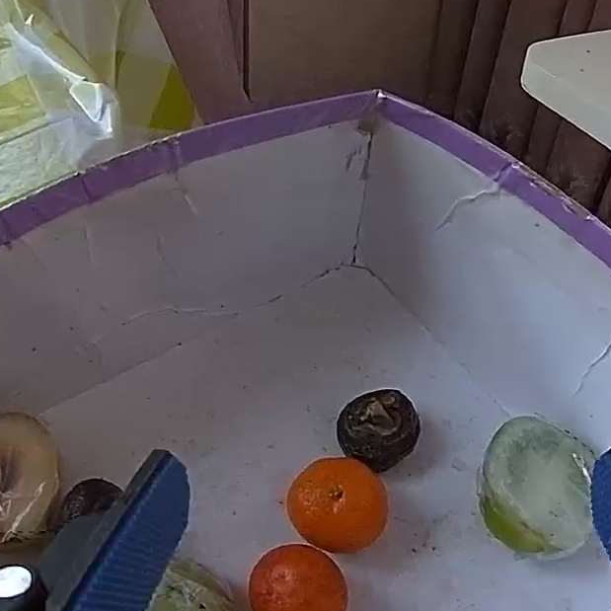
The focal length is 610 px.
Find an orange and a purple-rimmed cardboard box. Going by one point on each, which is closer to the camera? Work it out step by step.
Orange: at (335, 499), depth: about 23.4 cm
Purple-rimmed cardboard box: at (202, 294), depth: about 30.1 cm
Depths: 23.4 < 30.1
Closer to the camera: orange
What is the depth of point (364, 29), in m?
0.730
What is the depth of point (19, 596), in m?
0.065
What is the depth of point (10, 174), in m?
0.220
